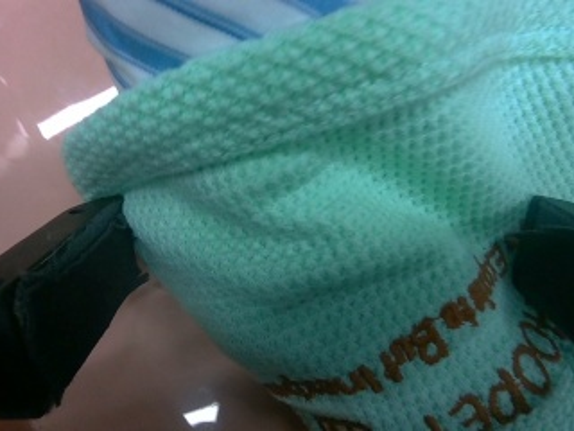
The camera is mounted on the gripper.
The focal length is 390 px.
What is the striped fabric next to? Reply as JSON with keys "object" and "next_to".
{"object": "striped fabric", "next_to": "green textured cloth"}
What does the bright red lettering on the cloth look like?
The lettering is brown, not bright red.
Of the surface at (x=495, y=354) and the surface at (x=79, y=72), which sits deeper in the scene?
the surface at (x=79, y=72)
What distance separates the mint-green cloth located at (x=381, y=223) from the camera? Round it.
7cm
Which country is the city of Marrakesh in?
Marrakesh is in Morocco.
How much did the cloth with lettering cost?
I can't tell its price from the photo.
